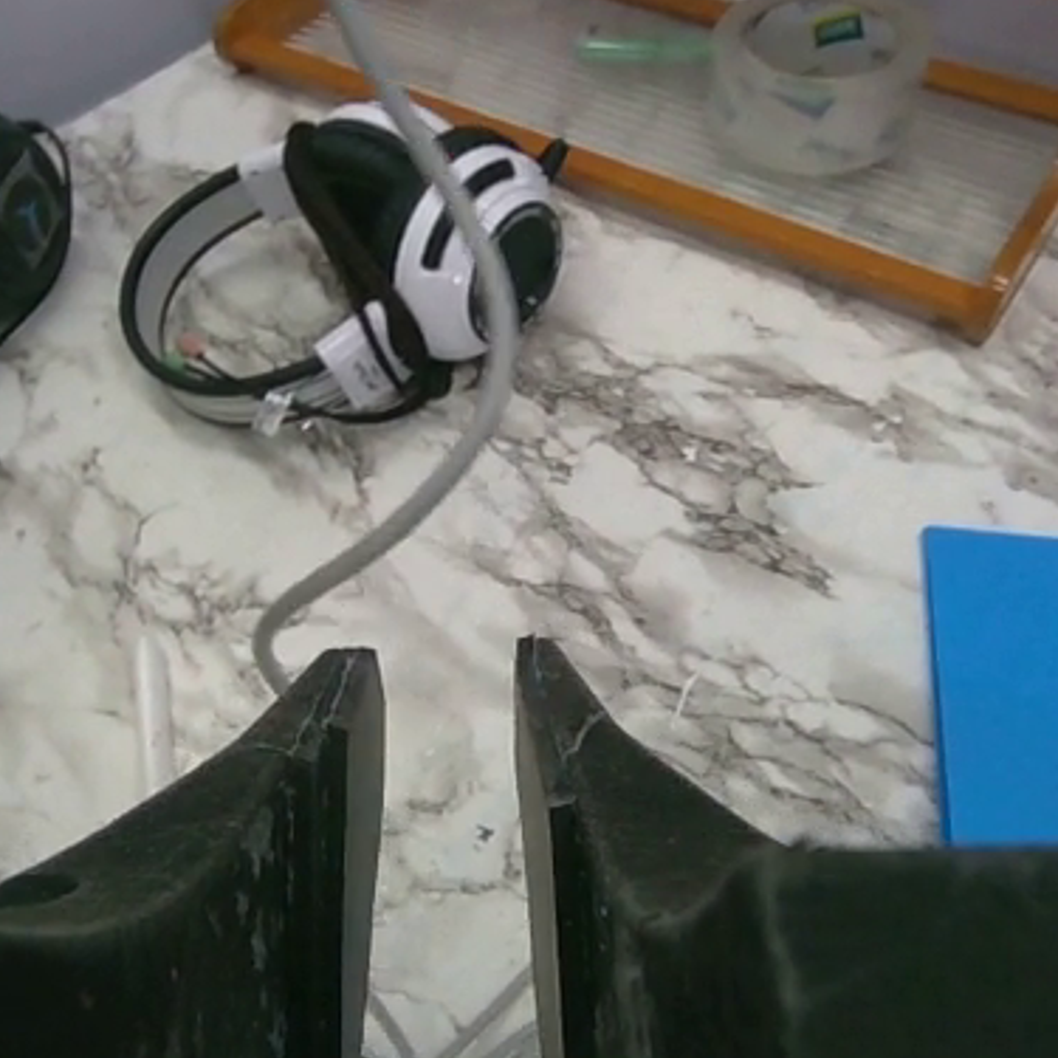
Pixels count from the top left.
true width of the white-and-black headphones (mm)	150
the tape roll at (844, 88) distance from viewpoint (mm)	548
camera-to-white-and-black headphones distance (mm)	500
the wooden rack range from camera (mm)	586
